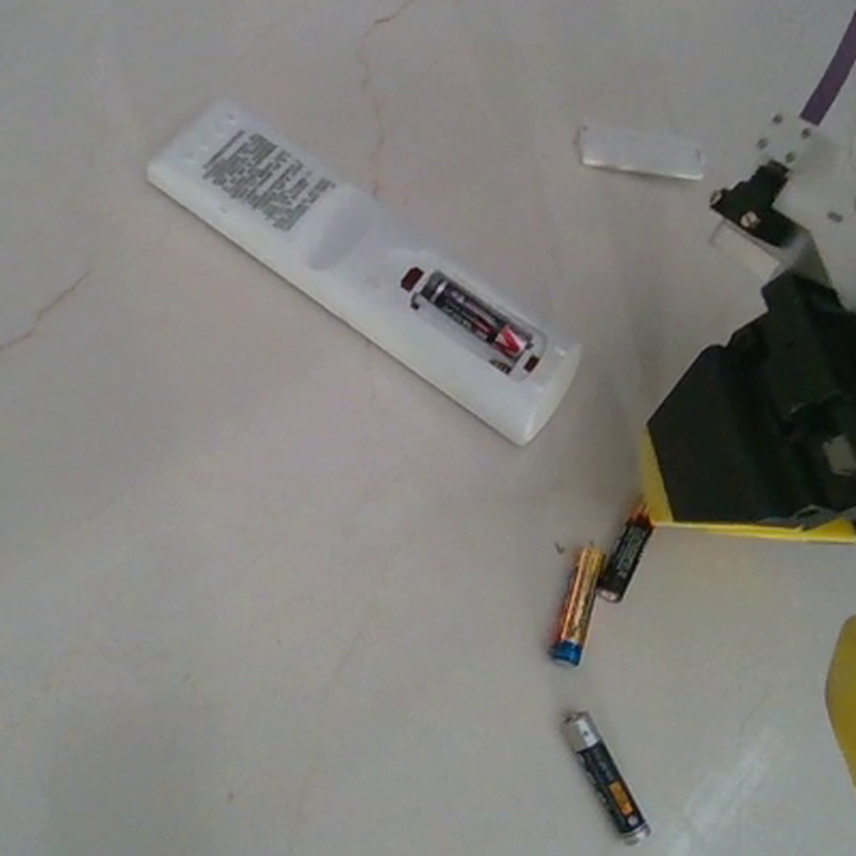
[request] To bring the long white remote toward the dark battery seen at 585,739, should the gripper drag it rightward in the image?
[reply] Yes
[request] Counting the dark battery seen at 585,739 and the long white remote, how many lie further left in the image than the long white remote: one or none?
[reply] None
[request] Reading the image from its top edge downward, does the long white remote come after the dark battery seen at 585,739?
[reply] No
